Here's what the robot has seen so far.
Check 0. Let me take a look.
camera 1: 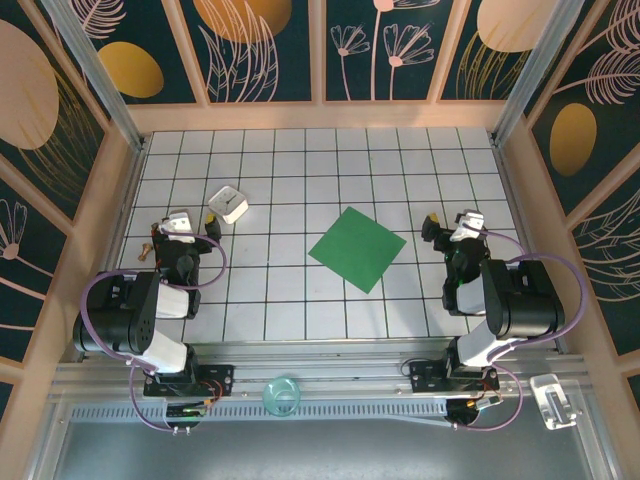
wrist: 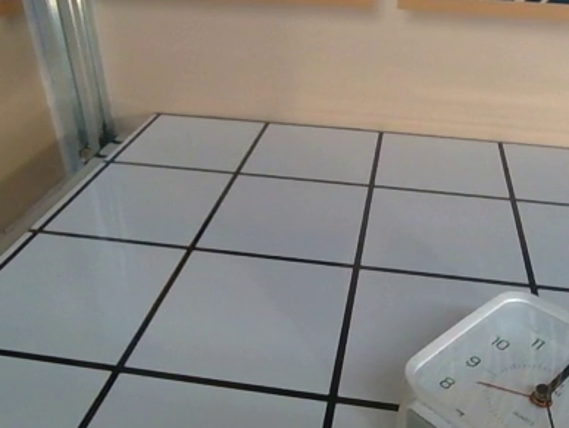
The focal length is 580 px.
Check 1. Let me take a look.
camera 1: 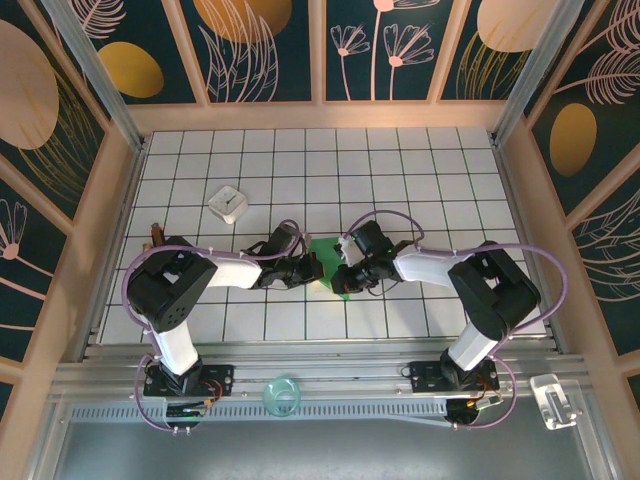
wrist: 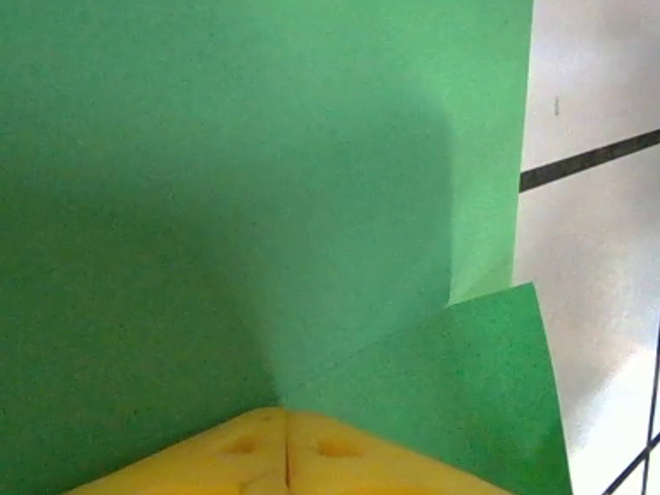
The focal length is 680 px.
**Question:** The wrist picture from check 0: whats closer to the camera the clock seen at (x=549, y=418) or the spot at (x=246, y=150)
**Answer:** the clock seen at (x=549, y=418)

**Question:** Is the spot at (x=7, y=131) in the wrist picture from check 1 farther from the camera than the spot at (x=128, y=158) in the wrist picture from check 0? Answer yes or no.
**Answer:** no

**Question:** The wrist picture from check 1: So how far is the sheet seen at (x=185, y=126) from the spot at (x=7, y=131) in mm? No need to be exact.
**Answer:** ~20 mm

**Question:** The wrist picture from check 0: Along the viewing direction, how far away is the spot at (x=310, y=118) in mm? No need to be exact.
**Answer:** ~512 mm

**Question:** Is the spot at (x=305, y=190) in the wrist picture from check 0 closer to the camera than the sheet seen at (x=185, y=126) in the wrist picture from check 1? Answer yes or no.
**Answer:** no

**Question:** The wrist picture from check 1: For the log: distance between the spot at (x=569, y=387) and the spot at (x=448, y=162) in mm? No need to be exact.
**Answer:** ~83 mm

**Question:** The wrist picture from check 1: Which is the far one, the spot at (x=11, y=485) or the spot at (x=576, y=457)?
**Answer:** the spot at (x=576, y=457)

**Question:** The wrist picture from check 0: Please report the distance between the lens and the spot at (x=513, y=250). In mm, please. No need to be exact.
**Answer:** ~349 mm

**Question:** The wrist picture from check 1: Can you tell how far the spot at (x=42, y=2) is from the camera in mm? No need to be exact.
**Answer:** ~61 mm

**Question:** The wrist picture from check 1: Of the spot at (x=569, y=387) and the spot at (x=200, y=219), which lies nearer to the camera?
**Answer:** the spot at (x=200, y=219)

